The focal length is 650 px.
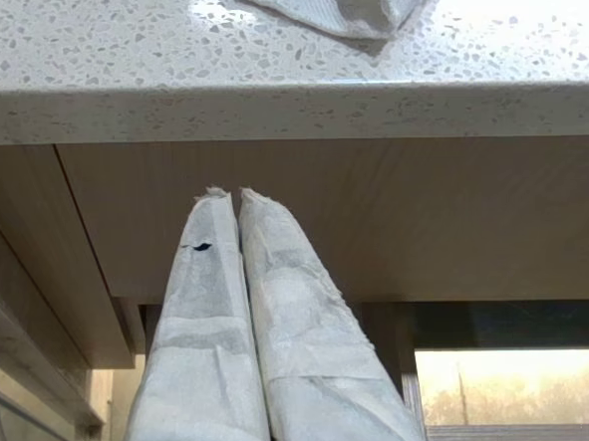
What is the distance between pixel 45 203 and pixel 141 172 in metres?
0.07

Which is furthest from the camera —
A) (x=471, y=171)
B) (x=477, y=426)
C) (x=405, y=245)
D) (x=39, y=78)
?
(x=477, y=426)

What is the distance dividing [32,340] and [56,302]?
61 mm

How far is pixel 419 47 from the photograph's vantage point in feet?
0.91

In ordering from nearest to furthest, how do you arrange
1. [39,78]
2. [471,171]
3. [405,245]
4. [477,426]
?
[39,78]
[471,171]
[405,245]
[477,426]

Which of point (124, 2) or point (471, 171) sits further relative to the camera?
point (471, 171)

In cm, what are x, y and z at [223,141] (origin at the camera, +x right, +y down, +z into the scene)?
(-3.8, -4.0, 33.8)

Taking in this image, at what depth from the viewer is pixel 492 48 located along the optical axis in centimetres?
28.3

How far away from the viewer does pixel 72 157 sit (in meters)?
0.33

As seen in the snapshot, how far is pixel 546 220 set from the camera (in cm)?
47.0

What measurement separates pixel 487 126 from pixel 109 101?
0.538 ft

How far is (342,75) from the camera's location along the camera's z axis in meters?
0.27

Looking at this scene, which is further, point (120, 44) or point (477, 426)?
point (477, 426)

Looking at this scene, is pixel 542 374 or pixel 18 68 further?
pixel 542 374

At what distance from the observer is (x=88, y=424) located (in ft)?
2.98

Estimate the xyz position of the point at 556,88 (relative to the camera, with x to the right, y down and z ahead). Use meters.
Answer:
(0.103, -0.052, 0.283)

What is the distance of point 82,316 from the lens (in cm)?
59.3

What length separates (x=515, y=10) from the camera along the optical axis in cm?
29.4

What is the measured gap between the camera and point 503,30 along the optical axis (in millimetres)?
288

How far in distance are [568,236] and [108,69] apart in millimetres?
373

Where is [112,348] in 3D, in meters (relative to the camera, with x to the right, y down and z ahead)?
(-0.215, 0.153, 0.724)

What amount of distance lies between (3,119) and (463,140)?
0.23 metres

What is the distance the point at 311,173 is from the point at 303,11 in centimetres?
12.1
